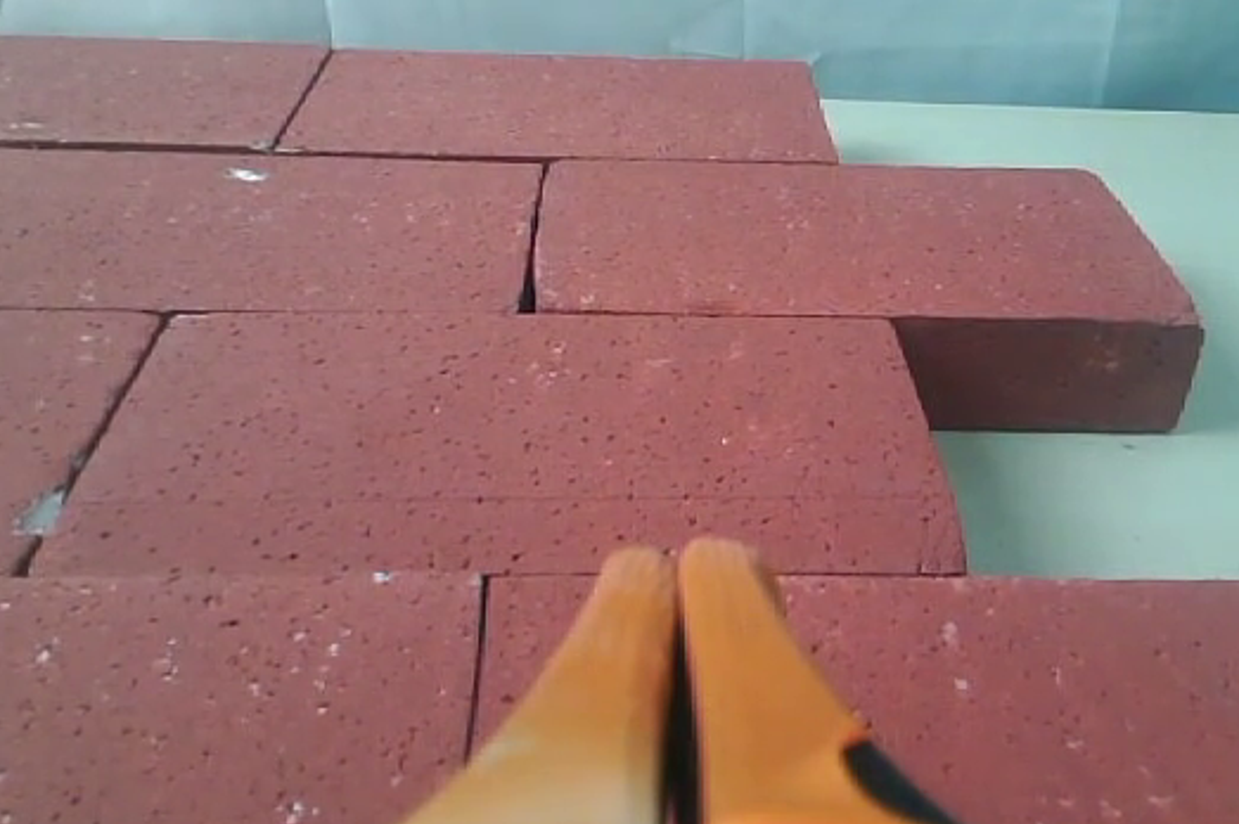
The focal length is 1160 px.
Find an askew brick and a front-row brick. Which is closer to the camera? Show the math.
Askew brick: at (309, 441), depth ≈ 33.5 cm
Front-row brick: at (167, 751), depth ≈ 24.9 cm
Depths: 24.9 < 33.5
Closer: front-row brick
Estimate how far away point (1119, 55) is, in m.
0.725
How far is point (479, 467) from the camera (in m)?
0.328
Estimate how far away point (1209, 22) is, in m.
0.714
